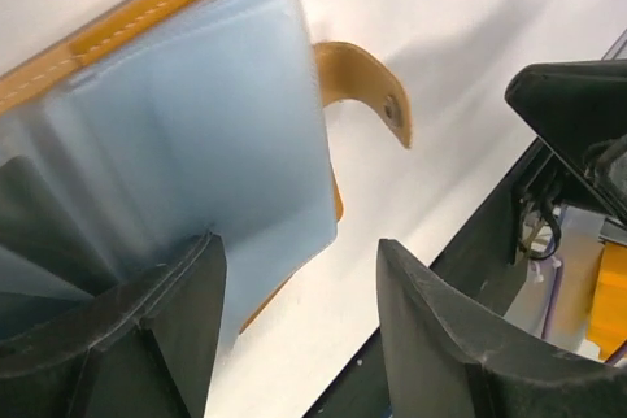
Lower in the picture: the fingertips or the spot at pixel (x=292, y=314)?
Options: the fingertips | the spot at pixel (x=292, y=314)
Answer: the spot at pixel (x=292, y=314)
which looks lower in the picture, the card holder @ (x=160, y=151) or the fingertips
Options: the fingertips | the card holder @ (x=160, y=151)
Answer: the fingertips
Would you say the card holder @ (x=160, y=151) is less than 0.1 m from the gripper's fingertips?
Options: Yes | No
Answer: Yes
